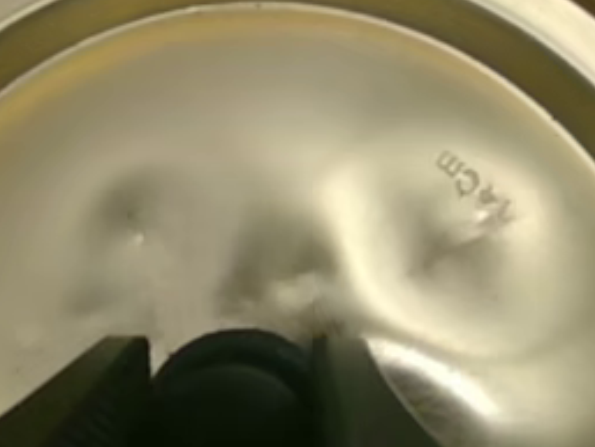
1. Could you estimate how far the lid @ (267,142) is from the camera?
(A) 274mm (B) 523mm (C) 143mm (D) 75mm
(C)
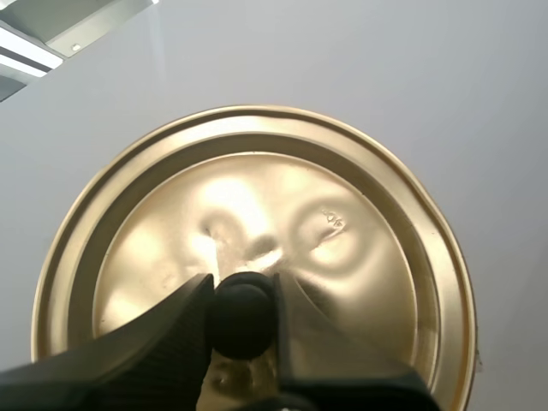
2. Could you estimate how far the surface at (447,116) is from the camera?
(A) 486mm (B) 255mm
(B)
